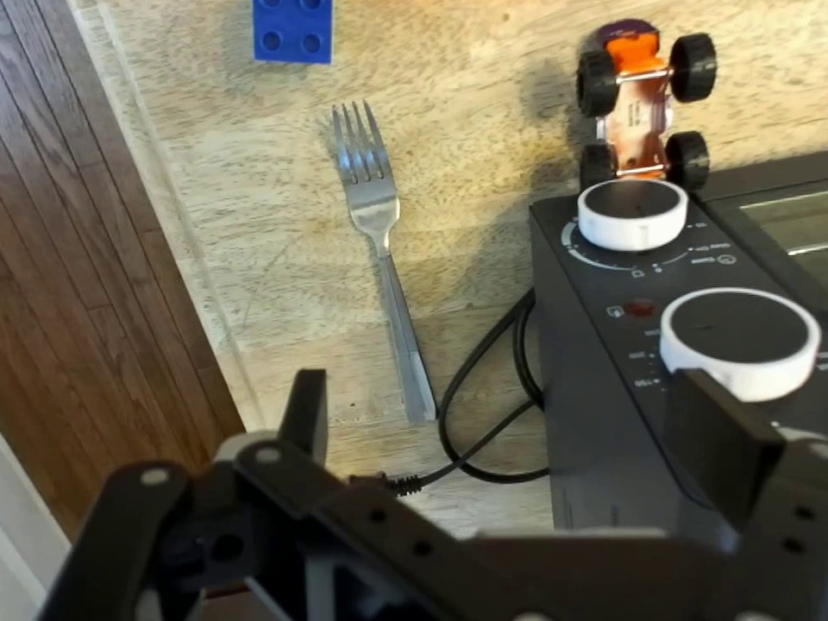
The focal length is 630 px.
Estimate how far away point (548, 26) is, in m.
0.297
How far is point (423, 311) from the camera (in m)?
0.369
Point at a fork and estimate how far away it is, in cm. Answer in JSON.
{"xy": [361, 152], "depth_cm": 31.9}
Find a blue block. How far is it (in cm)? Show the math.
Location: (277, 35)
Opposite edges: (254, 31), (331, 31)
Size in pixels = 331 - 254 = 77 px
True size ≈ 3.1 cm
Distance from the camera = focal length * true size / size in pixels = 630 * 3.1 / 77 = 25.4 cm
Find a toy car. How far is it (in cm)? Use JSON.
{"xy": [626, 76], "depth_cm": 27.3}
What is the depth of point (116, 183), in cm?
127.9
